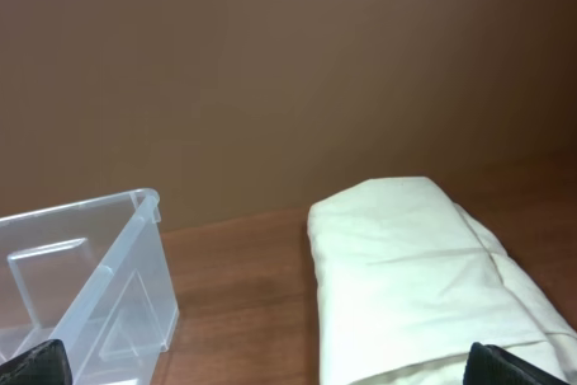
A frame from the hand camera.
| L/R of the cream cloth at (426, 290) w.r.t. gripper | Right |
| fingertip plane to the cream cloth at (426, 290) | 21 cm |
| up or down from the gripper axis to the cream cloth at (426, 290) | Down |
